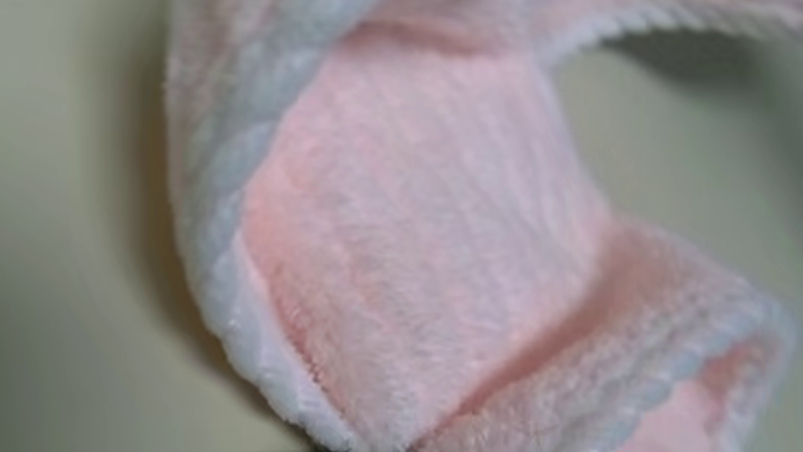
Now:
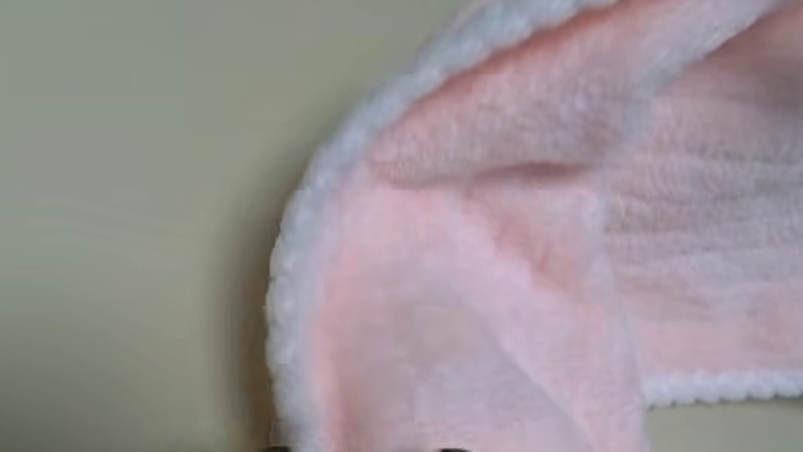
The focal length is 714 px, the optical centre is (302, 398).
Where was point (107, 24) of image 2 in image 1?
out of view
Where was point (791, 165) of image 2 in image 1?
out of view
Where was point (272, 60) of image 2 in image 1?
out of view
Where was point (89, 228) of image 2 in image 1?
out of view
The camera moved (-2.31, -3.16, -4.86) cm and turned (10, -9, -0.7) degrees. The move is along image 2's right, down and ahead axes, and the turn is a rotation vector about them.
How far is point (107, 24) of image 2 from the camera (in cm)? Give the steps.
Match in image 1: out of view, so can't triangulate
Depth: about 19.0 cm
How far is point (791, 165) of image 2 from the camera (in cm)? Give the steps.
Match in image 1: out of view, so can't triangulate
Depth: about 16.5 cm
